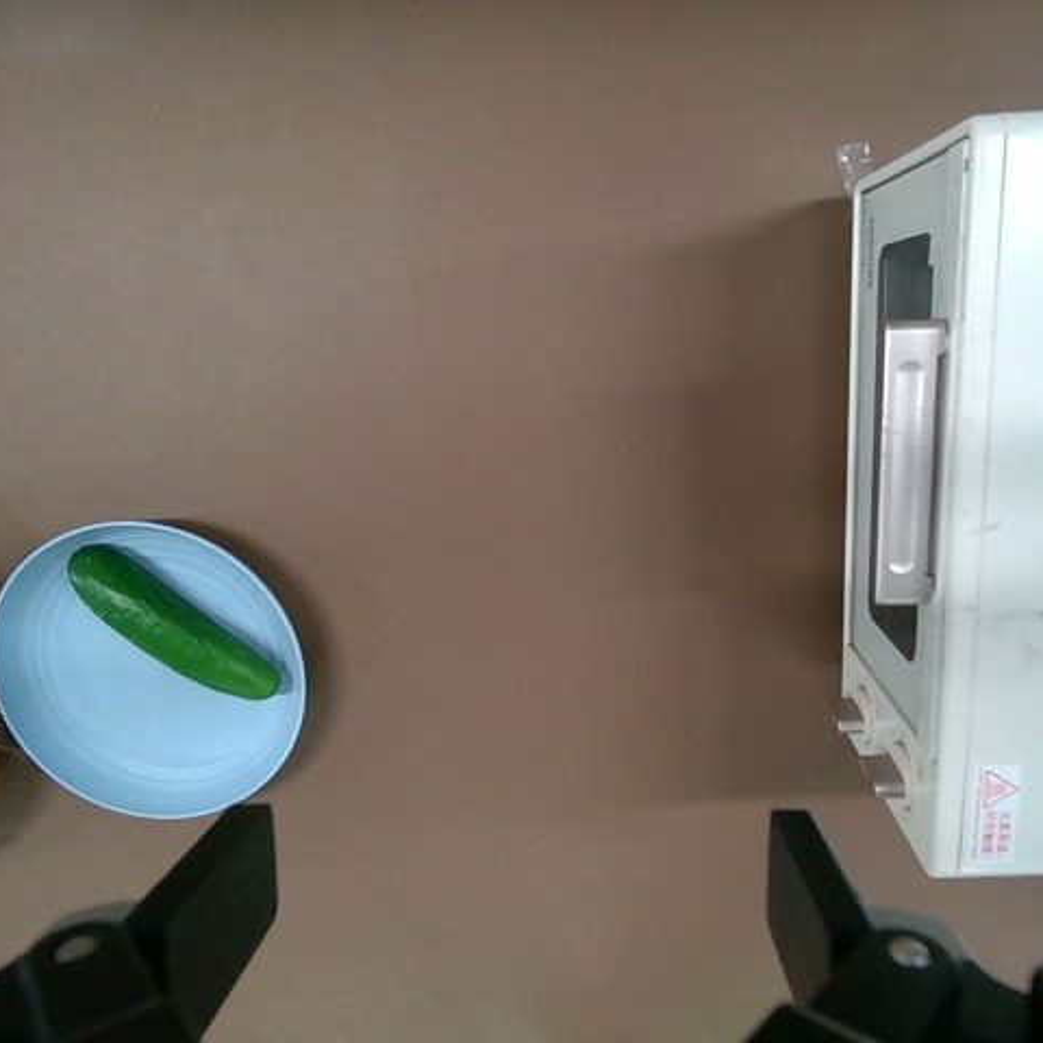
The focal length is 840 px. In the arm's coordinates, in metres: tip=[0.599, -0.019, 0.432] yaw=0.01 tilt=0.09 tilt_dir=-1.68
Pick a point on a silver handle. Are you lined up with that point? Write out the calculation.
Silver handle: pixel (915, 346)
Going straight down, the gripper lands at: (584, 466)
Error right in the picture ≈ 0.155 m
Error up in the picture ≈ 0.079 m
Picture right, in the arm's axes = (cos(yaw), sin(yaw)) = (cos(0.01), sin(0.01)) = (1.000, 0.010)
Picture up, in the arm's axes = (-sin(yaw), cos(yaw)) = (-0.010, 1.000)
Move = error right × picture right + error up × picture up = 0.155 × (1.000, 0.010) + 0.079 × (-0.010, 1.000) = (0.154, 0.081) m
New position = tip + move = (0.599, -0.019) + (0.154, 0.081) = (0.753, 0.062) m
Length of the move = √(0.154² + 0.081²) = 0.174 m
Lined up (within 0.02 m)? 0.174 ≥ 0.02, so no
